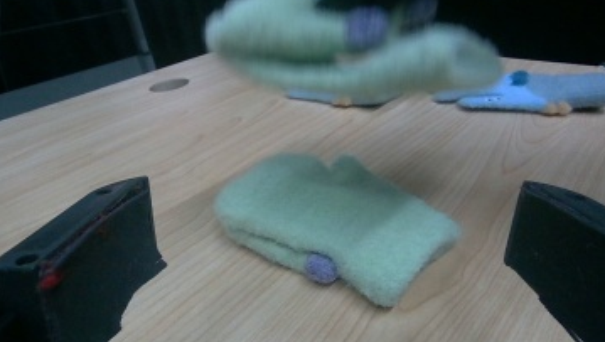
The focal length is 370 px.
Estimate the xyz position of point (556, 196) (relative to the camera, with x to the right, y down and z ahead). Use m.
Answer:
(0.058, 0.006, 0.083)

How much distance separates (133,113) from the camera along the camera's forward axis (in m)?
0.383

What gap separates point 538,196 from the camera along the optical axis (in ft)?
0.280

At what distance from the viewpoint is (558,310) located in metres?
0.080

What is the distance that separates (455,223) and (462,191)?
4.8cm

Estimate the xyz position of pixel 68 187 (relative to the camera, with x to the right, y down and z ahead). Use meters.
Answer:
(-0.172, 0.012, 0.264)

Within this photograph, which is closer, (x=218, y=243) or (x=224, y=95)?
(x=218, y=243)

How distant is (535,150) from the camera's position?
0.808 feet

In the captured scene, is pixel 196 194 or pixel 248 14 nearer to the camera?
pixel 248 14

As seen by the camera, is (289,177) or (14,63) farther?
(14,63)

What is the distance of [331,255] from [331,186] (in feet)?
0.153

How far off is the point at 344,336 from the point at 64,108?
428mm

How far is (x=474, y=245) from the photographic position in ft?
0.586

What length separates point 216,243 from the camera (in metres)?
0.198

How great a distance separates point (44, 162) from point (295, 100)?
0.230 m

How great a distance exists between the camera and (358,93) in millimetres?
140

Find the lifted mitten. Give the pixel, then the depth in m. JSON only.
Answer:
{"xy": [344, 42], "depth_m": 0.137}

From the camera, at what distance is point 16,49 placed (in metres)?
1.372
